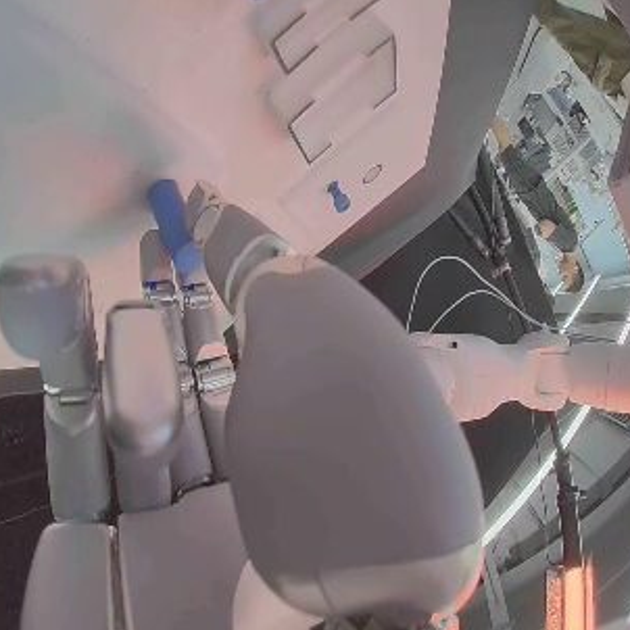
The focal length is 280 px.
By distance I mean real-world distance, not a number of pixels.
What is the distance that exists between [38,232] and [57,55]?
0.078 m

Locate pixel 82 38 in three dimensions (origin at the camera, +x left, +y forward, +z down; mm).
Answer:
(72, 53, -75)

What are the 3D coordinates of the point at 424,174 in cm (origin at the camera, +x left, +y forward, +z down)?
(-15.9, 36.9, -15.6)

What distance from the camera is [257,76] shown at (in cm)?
11.4

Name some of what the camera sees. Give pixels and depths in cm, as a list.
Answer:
- small blue peg [172,226]: 11.7 cm

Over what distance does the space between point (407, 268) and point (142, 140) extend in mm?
692

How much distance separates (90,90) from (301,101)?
9.4 centimetres

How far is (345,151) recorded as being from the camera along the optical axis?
204 millimetres

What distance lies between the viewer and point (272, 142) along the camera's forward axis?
0.158 meters

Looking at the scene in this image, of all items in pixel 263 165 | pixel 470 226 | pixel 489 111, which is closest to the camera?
pixel 263 165

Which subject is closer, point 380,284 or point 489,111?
point 489,111

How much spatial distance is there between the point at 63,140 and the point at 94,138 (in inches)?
0.54

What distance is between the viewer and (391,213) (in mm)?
423

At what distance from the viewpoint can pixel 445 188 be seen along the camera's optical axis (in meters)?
0.508

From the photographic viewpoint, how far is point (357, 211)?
0.328 m

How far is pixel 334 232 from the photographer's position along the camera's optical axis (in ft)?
1.116

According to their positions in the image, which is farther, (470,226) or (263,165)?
(470,226)

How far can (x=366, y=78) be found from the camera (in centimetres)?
13.1
